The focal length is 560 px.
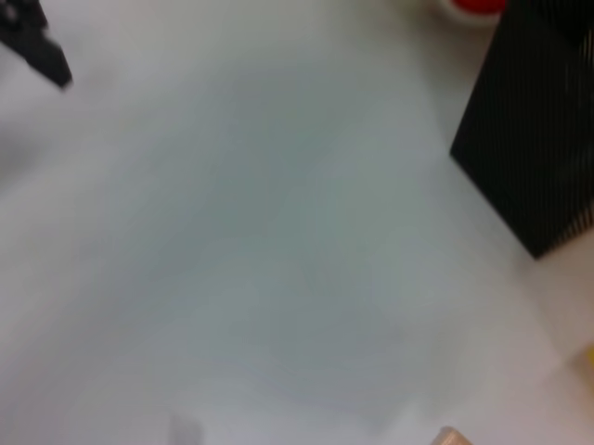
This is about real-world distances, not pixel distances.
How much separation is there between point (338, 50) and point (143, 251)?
0.160 metres

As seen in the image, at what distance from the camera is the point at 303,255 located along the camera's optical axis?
28.0 centimetres

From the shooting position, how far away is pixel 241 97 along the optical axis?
31.9 centimetres

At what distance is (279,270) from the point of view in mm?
278

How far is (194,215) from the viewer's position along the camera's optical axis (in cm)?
29.1

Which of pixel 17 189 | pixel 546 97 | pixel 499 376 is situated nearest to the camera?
pixel 546 97

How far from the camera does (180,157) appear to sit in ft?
1.002

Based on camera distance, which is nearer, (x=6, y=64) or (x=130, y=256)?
(x=130, y=256)

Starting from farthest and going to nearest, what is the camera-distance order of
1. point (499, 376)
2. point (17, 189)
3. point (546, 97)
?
point (17, 189) > point (499, 376) > point (546, 97)

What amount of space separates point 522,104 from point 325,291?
0.121 m

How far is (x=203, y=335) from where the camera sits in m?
0.267

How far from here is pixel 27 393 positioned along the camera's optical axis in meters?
0.260

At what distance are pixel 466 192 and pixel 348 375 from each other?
112 mm

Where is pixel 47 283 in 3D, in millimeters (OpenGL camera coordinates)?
(-126, -29, -280)

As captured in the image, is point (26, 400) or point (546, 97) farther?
point (26, 400)

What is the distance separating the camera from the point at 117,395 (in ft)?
0.845

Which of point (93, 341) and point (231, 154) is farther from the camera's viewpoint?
point (231, 154)

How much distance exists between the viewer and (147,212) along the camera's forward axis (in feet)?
0.962

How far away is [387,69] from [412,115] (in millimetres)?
33

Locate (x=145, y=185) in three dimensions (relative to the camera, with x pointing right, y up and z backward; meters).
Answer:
(-0.084, 0.020, -0.299)

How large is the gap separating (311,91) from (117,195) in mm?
121

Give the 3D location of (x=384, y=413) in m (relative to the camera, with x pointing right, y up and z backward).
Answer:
(0.036, -0.084, -0.249)

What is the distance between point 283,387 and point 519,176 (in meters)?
0.143
